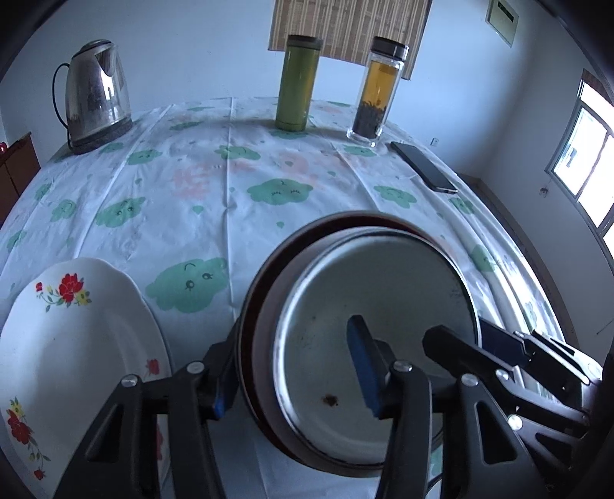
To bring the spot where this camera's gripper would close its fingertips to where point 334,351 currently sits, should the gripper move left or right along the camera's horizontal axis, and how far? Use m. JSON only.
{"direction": "right", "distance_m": 0.019}

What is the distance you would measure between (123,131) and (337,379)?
0.56 meters

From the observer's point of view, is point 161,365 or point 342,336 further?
point 342,336

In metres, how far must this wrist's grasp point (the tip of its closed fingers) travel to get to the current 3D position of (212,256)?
0.10

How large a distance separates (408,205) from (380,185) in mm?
47

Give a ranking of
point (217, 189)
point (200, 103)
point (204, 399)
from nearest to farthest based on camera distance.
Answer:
point (204, 399)
point (217, 189)
point (200, 103)

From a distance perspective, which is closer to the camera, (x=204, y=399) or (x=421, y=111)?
(x=204, y=399)

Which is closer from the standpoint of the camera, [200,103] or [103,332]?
[103,332]

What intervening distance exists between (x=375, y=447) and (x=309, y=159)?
331 mm

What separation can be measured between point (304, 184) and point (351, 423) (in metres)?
0.25

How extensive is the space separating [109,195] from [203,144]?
16.3cm

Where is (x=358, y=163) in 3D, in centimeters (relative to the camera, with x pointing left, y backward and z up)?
(-8.9, -33.0, 15.2)

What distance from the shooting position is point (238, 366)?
0.08 metres

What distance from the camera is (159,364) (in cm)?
9.2

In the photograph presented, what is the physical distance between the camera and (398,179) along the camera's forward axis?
32.8 centimetres

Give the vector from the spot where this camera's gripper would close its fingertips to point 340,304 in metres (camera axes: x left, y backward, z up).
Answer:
(-0.021, 0.014, 0.013)

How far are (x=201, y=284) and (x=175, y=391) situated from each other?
4.52 inches

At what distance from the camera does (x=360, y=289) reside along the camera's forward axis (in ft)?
0.38

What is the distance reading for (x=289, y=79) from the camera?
30.9cm

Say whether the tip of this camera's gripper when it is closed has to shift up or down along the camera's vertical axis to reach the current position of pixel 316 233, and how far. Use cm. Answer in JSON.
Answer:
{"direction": "up", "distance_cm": 4.8}

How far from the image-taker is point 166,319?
14.6 cm

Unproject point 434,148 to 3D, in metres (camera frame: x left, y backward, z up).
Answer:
(-1.413, -1.969, 1.204)

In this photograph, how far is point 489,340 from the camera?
10.0cm

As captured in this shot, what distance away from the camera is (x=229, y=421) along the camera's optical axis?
114 millimetres

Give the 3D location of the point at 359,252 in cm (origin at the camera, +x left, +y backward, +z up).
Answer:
(-2.7, -10.2, 0.4)

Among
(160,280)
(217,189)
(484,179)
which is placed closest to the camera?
(160,280)

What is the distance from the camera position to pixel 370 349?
0.291ft
